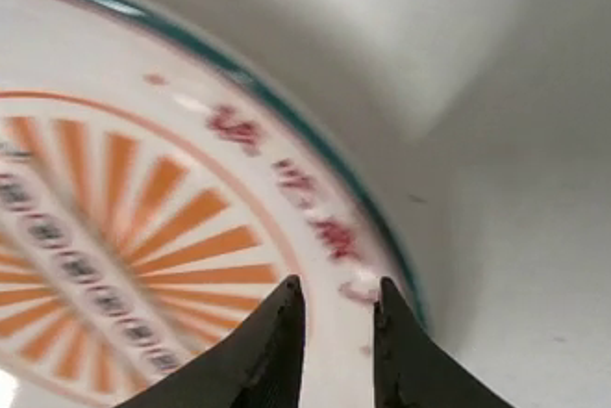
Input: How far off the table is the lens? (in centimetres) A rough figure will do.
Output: 14 cm
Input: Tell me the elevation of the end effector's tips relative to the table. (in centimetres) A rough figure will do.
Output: 4 cm
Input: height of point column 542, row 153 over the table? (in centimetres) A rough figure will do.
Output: 0 cm
